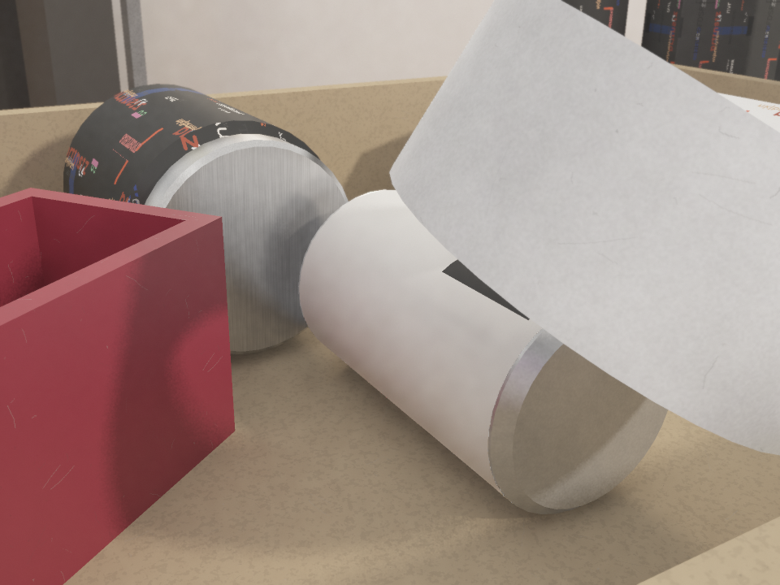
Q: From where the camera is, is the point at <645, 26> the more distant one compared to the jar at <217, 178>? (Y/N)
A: Y.
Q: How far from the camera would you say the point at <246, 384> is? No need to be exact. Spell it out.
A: Thirty-two centimetres.
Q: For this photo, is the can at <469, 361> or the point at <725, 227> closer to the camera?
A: The point at <725, 227>.
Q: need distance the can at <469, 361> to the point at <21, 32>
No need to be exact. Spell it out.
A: Three hundred thirty-one centimetres.
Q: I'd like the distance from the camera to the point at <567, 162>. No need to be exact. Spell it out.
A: Fifteen centimetres.
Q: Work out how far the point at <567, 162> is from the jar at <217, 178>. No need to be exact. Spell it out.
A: Seventeen centimetres.
